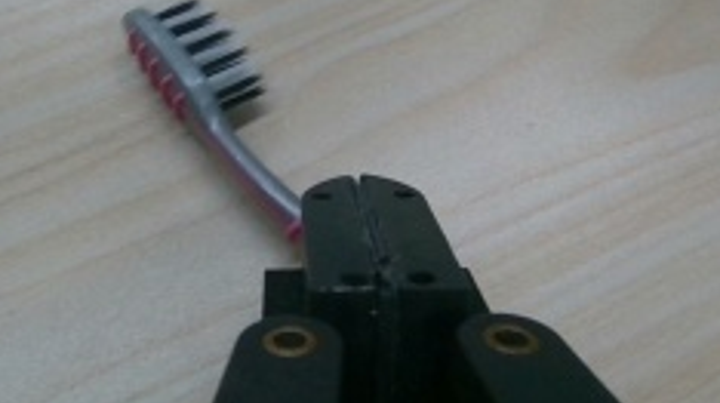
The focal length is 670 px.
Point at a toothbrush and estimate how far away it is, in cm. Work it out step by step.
Position in the image: (195, 81)
Endpoints: (197, 133), (262, 86)
Apparent span = sqrt((262 - 197)^2 + (133 - 86)^2) = 80 px
Actual span: about 1.7 cm
Depth = focal length * actual span / apparent span = 670 * 1.7 / 80 = 14.2 cm
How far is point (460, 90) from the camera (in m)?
0.140
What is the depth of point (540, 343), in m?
0.069
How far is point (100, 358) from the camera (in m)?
0.116
